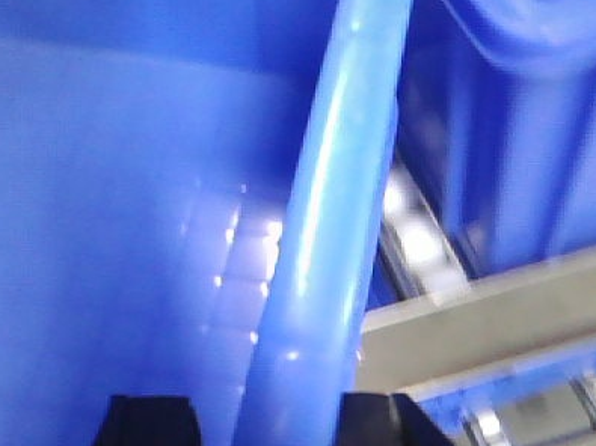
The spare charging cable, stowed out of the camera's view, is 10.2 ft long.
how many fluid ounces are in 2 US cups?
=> 16 fl oz
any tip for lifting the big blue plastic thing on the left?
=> grip the edge firmly, keep it level
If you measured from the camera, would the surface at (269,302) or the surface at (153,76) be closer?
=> The surface at (269,302) is the nearer one.
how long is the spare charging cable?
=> 10.2 ft
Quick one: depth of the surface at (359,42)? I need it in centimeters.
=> Its depth is about 16.4 cm.
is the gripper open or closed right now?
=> open, fingers apart
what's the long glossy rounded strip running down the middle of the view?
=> rim of a blue plastic bin
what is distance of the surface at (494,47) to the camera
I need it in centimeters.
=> Close to 25.7 cm.
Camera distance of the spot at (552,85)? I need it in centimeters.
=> It's 27.9 cm away.
